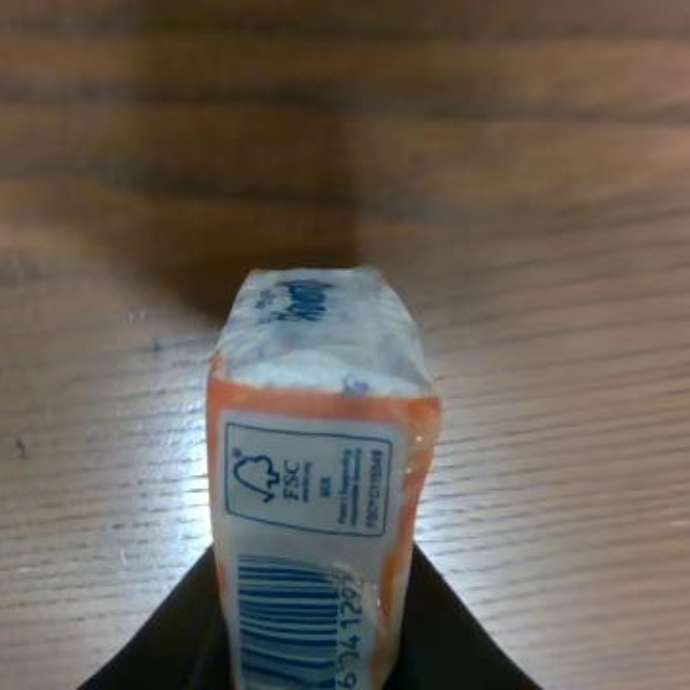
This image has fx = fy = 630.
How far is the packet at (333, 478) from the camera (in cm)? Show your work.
Physical size ≈ 2.2 cm
Edge pixels: (209, 478), (424, 478)
Apparent size = 424 - 209 = 215 px
Distance from the camera = focal length × physical size / apparent size = 630 × 2.2 / 215 = 6.4 cm
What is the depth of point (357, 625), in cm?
6.5
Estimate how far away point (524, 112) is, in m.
0.119
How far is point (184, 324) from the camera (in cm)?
12.8
